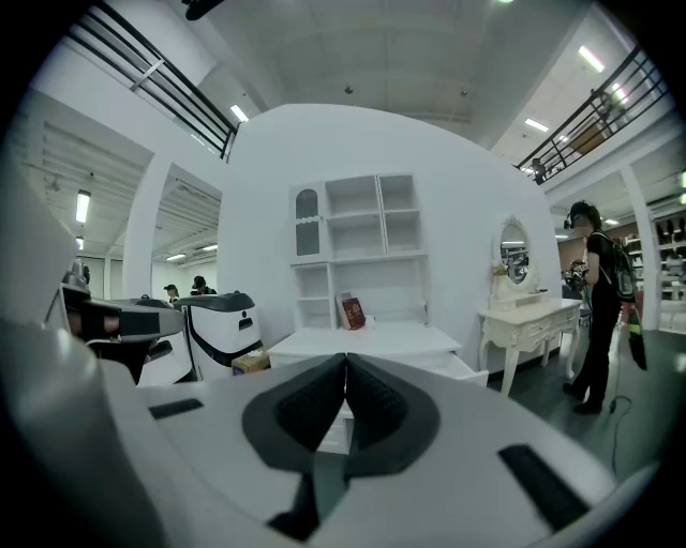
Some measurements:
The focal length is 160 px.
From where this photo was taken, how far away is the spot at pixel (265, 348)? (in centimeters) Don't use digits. one hundred two centimetres
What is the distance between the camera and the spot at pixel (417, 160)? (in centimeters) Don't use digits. one hundred thirty-two centimetres
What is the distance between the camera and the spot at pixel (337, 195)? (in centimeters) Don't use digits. one hundred thirty-nine centimetres
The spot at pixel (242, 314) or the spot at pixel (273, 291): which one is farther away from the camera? the spot at pixel (273, 291)
